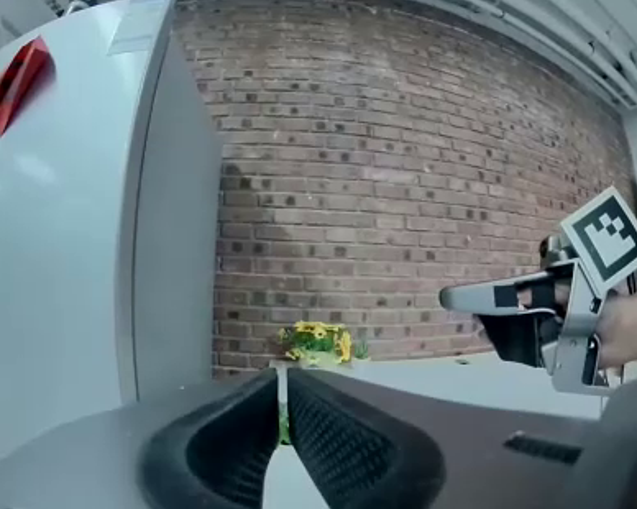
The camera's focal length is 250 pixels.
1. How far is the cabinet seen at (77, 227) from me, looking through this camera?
0.205m from the camera.
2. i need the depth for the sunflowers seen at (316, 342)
Close to 0.750m.
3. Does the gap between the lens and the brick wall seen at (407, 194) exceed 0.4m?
yes
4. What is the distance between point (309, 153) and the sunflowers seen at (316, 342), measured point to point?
approx 0.649m
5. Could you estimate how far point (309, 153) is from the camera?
Somewhere near 0.863m.
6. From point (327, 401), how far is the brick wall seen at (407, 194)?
It comes to 0.951m.
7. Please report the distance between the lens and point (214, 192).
Estimated at 0.678m.
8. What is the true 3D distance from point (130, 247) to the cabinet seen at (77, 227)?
About 0.069m apart.
